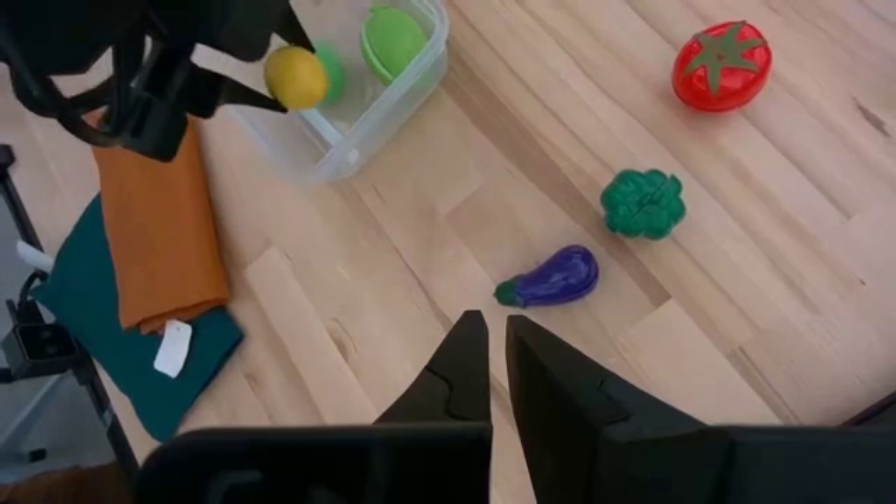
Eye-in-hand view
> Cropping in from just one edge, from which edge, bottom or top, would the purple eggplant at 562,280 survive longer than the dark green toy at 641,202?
top
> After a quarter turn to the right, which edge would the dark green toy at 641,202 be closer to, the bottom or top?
bottom
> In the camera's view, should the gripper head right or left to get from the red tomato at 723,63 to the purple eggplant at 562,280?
left
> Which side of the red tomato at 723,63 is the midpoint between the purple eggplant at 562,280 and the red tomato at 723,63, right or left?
left
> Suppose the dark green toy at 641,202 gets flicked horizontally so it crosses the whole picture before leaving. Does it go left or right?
left
